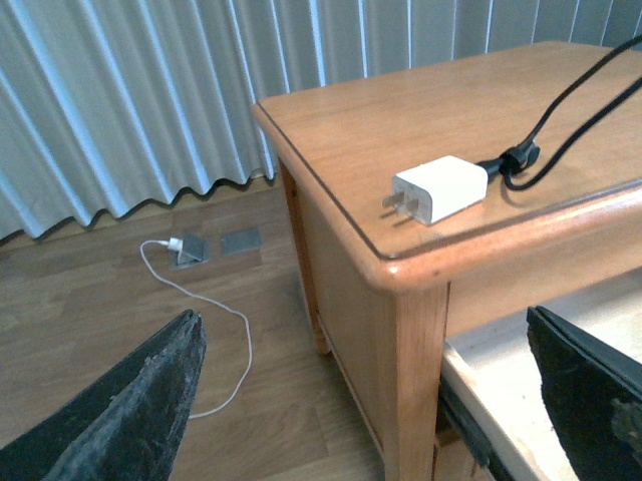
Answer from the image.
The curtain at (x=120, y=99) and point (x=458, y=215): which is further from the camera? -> the curtain at (x=120, y=99)
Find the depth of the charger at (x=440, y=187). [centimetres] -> 23 cm
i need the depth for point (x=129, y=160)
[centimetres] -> 144 cm
